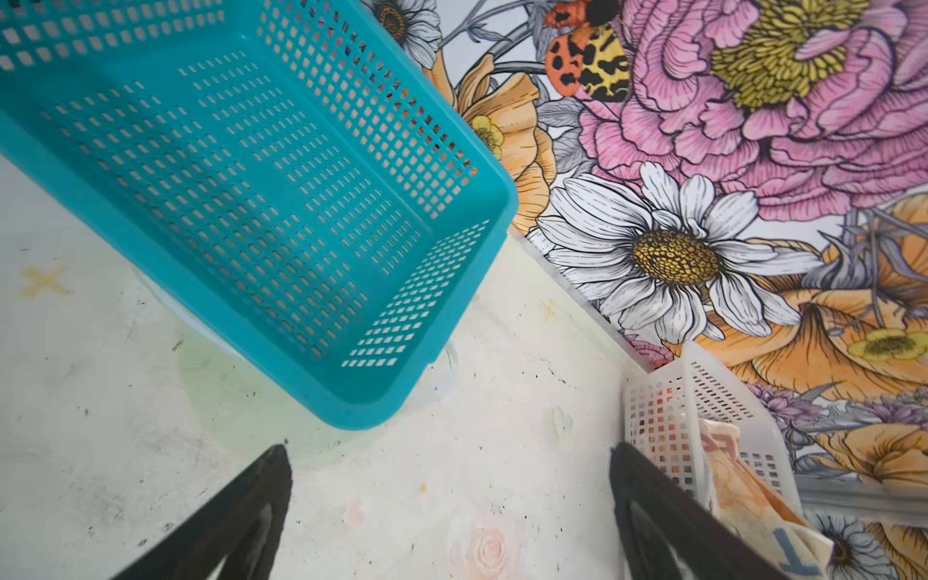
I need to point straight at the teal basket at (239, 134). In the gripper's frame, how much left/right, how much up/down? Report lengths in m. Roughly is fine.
The gripper should go 0.19m left and 0.06m up.

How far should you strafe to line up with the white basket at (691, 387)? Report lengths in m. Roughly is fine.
0.28m right, approximately.

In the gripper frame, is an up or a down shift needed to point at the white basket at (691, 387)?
Shift down.

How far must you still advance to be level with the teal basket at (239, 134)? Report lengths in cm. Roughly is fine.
26cm forward.

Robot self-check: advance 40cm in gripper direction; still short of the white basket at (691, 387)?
no

